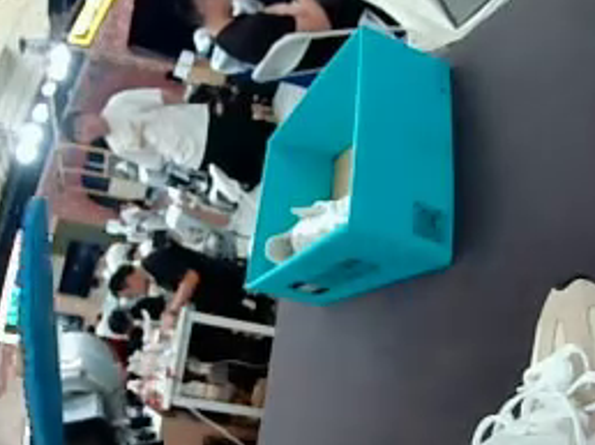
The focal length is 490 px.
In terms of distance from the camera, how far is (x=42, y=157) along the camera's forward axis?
628.1 centimetres

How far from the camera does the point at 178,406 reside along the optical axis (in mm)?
2644

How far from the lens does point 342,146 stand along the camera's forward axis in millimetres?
904

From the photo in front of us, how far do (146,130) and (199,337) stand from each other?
1299mm

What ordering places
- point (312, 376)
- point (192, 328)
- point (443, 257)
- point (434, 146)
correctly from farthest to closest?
point (192, 328) > point (312, 376) > point (434, 146) > point (443, 257)

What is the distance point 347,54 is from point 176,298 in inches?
99.64

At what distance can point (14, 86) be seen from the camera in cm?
574.2

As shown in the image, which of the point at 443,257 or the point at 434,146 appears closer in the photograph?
the point at 443,257

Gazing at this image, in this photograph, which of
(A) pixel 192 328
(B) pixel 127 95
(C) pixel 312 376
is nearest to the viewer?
(C) pixel 312 376

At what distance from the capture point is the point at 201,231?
3.897 meters

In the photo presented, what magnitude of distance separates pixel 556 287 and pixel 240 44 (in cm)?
195.4

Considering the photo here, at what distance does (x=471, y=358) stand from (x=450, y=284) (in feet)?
0.317

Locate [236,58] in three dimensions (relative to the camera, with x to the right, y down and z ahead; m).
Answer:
(-0.264, -0.783, 2.192)

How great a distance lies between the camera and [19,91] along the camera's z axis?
580.5cm

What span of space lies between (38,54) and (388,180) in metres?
6.826

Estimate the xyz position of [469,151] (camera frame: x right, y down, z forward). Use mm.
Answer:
(206, -95, 565)

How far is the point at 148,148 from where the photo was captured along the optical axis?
2.706 m

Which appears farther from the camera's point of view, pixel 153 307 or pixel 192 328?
pixel 153 307

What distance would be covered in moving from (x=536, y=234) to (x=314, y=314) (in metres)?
0.509

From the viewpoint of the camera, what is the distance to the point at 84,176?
21.568 ft

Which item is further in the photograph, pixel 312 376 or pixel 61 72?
pixel 61 72

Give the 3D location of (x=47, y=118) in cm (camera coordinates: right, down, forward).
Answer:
(-342.7, -166.9, 618.4)

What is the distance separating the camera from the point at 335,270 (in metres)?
0.643
